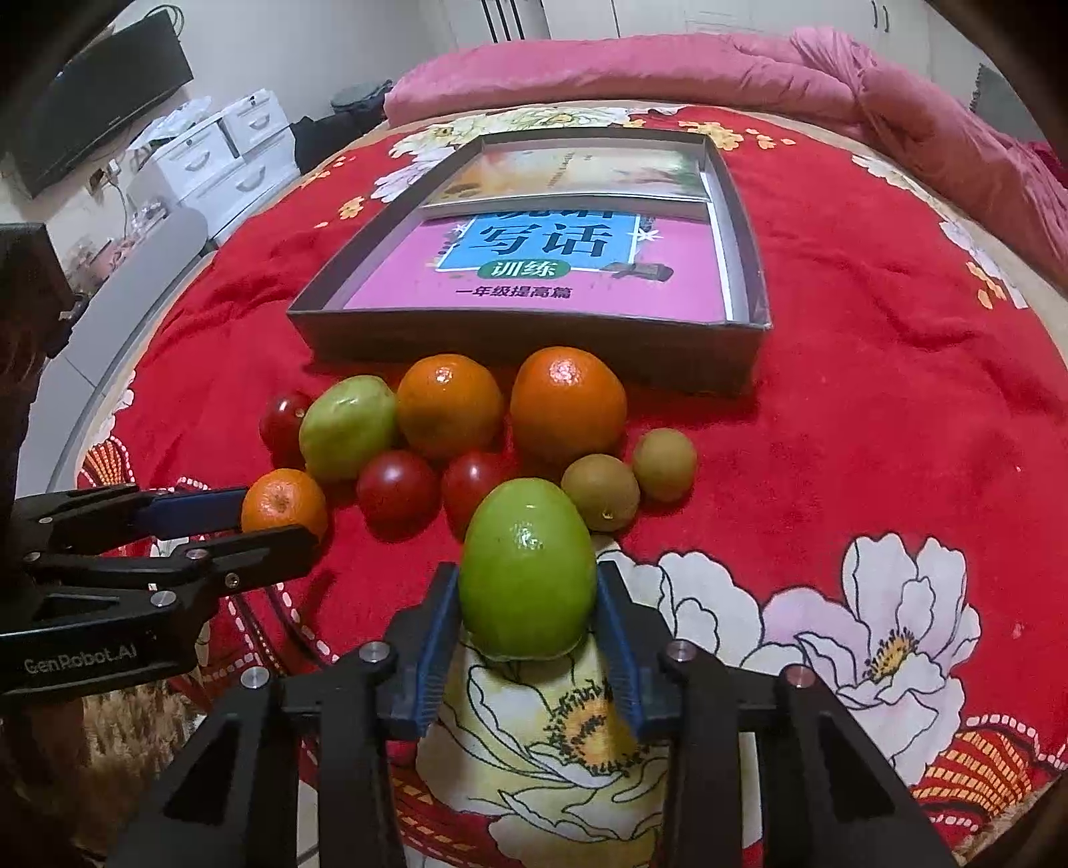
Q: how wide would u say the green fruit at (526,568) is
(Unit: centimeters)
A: Looks like 3.7 centimeters.
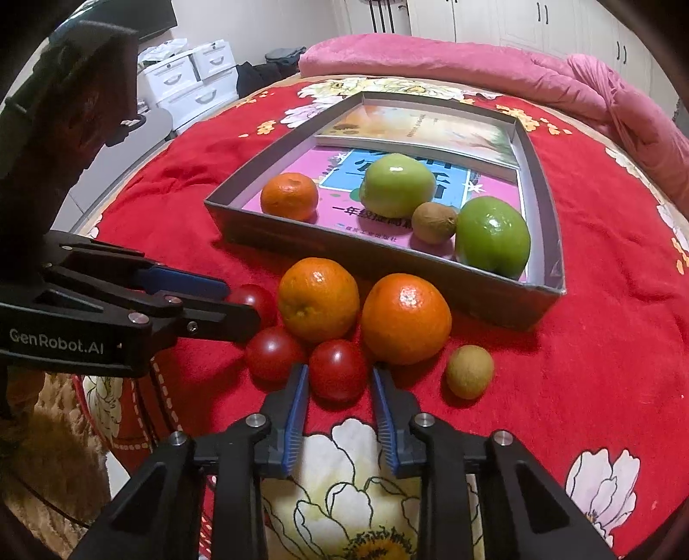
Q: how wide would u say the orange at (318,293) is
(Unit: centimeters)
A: Looks like 3.9 centimeters.
